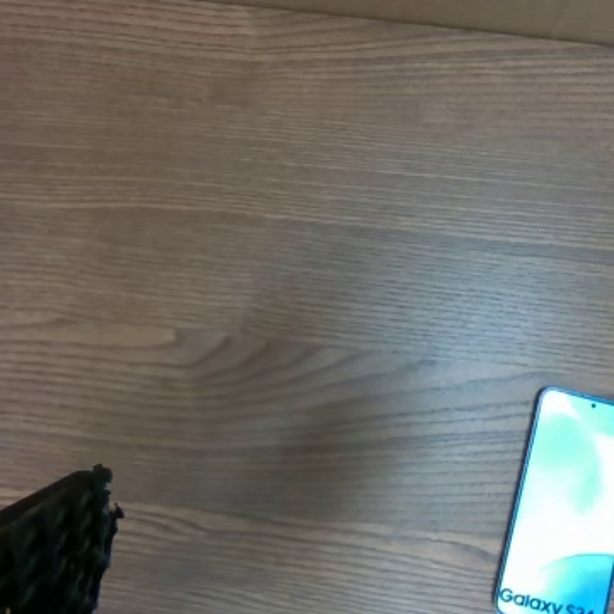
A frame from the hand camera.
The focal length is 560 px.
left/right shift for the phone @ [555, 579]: 12.1 cm to the right
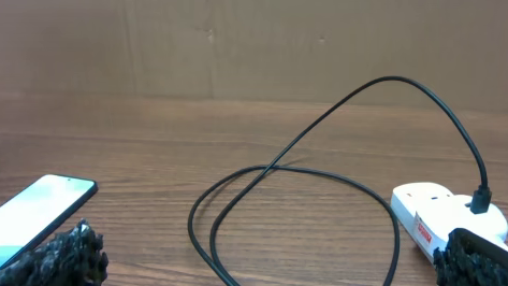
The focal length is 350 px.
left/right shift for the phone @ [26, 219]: 25.5 cm to the left
